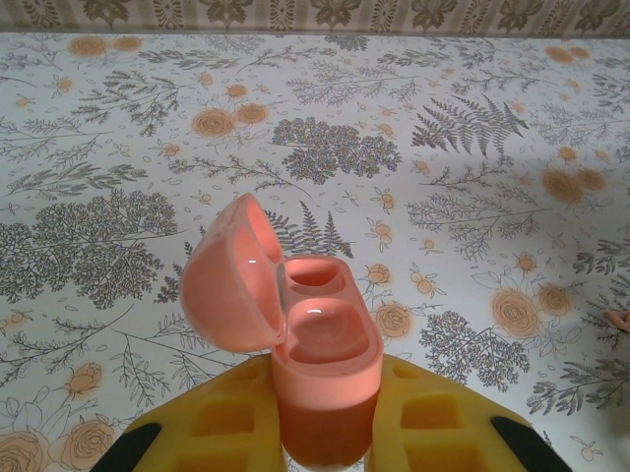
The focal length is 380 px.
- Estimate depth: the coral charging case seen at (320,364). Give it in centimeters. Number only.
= 6.6
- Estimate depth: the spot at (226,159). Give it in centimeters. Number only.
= 36.0
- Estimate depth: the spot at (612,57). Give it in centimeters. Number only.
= 56.2
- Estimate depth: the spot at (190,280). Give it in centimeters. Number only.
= 6.5
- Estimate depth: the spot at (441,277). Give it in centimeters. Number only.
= 32.3
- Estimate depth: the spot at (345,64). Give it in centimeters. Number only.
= 46.5
